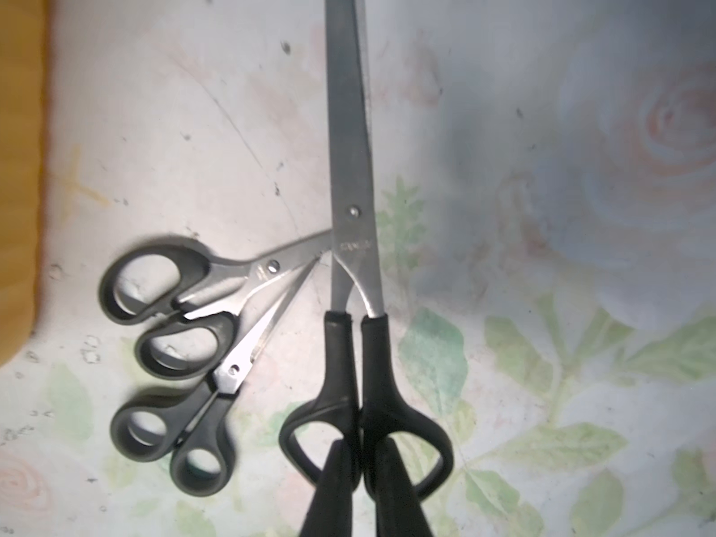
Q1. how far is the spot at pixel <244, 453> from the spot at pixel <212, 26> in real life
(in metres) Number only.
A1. 0.182

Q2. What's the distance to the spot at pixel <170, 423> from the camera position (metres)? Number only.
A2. 0.147

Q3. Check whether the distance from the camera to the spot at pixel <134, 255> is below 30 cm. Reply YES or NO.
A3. YES

